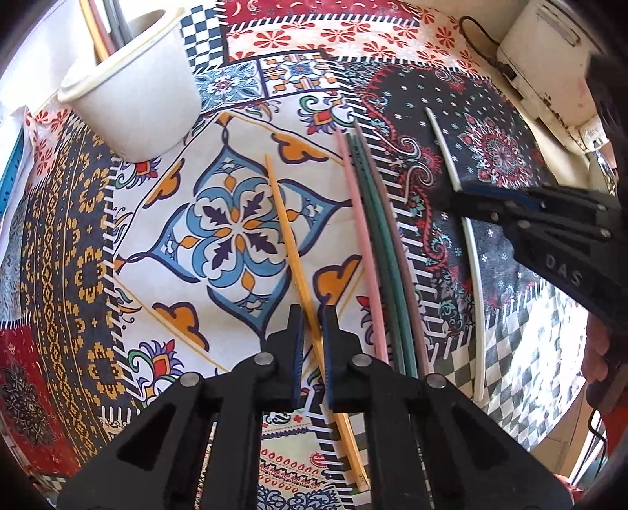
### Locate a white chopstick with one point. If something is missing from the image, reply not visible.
column 469, row 243

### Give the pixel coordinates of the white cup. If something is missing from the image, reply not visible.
column 145, row 98

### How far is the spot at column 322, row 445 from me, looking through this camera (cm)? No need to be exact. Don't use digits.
eleven centimetres

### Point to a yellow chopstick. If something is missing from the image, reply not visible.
column 293, row 251

